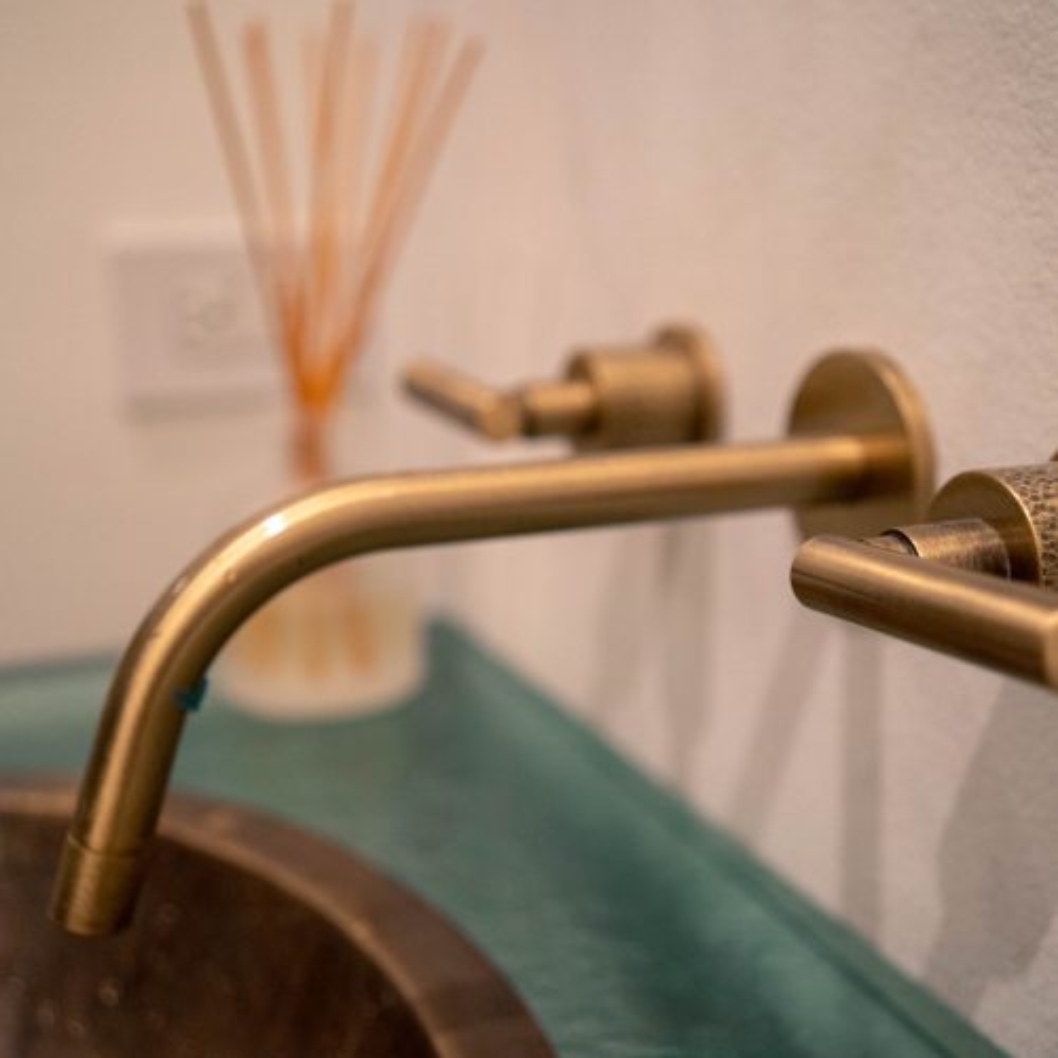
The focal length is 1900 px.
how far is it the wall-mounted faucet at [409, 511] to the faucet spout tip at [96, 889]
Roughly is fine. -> The wall-mounted faucet at [409, 511] and the faucet spout tip at [96, 889] are 12 cm apart.
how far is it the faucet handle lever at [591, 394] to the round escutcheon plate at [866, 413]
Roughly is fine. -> The faucet handle lever at [591, 394] and the round escutcheon plate at [866, 413] are 9 cm apart.
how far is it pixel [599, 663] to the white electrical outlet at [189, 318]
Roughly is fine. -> Pixel [599, 663] and the white electrical outlet at [189, 318] are 24 cm apart.
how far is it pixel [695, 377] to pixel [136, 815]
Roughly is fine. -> Pixel [695, 377] and pixel [136, 815] are 23 cm apart.
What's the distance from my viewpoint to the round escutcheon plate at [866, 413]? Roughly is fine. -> The scene depth at the round escutcheon plate at [866, 413] is 52 cm.
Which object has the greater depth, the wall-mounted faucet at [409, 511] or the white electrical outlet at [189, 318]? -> Of the wall-mounted faucet at [409, 511] and the white electrical outlet at [189, 318], the more remote from the camera is the white electrical outlet.
